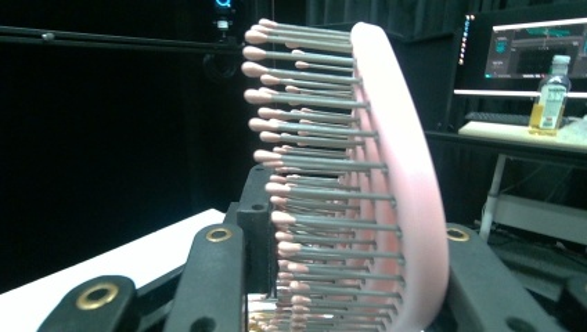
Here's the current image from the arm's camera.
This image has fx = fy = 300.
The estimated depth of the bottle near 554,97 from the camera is 94 centimeters.
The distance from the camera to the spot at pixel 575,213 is 125 centimeters.
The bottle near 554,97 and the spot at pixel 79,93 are 150 centimeters apart.
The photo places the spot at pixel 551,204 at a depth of 131 centimeters.
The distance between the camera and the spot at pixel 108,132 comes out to 103 centimeters.
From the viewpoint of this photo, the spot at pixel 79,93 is 95 centimeters away.
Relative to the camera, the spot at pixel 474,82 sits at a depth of 134 centimeters.
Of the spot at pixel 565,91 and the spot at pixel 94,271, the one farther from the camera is the spot at pixel 565,91.
